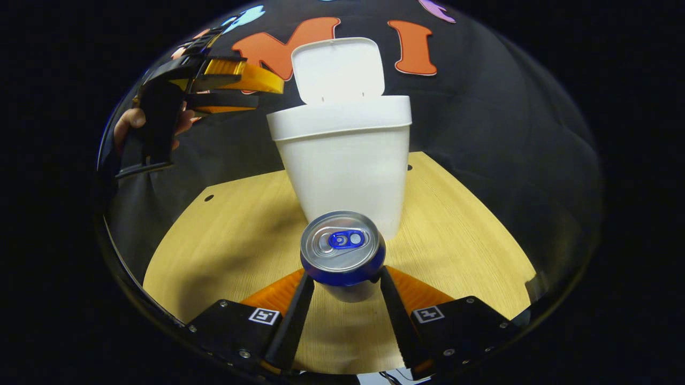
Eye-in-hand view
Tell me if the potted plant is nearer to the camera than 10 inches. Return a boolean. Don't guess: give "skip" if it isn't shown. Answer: skip
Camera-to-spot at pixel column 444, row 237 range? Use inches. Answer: 10.1 inches.
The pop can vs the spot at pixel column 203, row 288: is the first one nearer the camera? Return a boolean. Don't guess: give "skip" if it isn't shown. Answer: True
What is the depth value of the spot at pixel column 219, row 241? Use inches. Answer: 12.4 inches.
